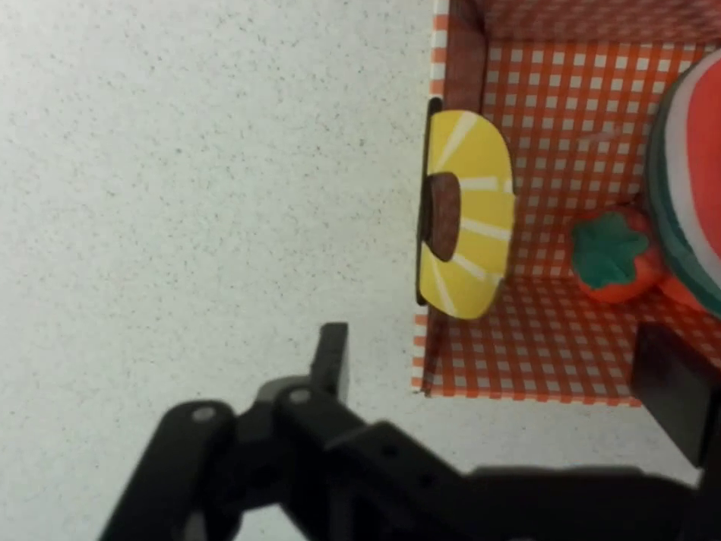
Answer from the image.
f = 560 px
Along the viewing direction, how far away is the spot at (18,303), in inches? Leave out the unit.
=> 14.1
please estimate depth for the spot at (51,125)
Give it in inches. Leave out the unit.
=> 12.3
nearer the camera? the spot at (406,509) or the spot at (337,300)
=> spot at (406,509)
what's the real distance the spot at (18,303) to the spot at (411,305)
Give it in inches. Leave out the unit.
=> 9.7
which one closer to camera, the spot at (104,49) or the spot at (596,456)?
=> spot at (104,49)
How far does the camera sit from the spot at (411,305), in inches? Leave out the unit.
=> 13.5
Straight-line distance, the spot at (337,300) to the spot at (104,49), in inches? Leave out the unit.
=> 7.3
